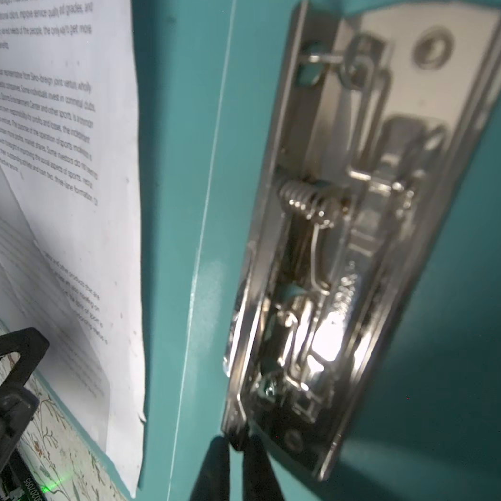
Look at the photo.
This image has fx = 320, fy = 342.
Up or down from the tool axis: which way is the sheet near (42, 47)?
up
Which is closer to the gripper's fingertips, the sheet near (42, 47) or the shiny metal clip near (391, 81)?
the shiny metal clip
